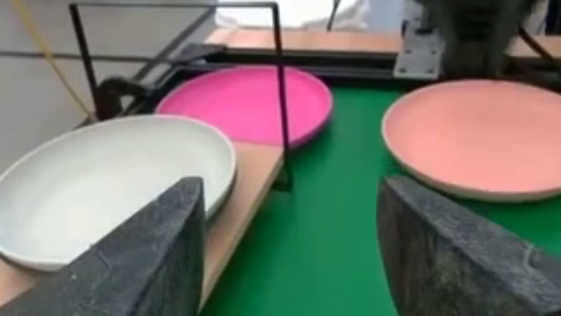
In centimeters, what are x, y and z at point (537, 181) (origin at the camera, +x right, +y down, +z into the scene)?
(21.7, 1.9, 50.1)

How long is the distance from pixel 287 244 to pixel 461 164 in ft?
0.590

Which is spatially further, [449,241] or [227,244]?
[227,244]

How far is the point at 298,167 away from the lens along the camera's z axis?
0.574 metres

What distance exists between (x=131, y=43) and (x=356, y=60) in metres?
2.572

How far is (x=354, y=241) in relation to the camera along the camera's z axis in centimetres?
48.3

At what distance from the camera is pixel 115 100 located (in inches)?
27.25

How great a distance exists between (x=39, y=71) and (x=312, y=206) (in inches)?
108.12

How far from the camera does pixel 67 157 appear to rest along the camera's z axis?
0.501 meters

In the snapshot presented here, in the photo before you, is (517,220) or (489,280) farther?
(517,220)

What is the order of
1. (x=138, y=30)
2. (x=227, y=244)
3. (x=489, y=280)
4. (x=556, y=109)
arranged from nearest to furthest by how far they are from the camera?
(x=489, y=280) → (x=227, y=244) → (x=556, y=109) → (x=138, y=30)

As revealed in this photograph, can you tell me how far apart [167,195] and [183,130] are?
421mm

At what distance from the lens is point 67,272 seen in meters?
0.067

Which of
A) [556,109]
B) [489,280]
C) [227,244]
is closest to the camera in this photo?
[489,280]

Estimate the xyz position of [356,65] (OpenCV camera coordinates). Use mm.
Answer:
(95, -119, 728)

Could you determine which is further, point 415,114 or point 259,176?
point 415,114

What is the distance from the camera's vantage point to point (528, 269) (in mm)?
73

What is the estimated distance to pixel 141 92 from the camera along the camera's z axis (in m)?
0.685

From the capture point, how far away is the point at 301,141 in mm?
581

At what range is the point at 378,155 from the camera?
57.8 cm

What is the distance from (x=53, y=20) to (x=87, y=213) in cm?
331.9

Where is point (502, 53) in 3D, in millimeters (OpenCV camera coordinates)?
(245, -117, 643)

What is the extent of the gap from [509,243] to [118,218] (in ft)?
1.371
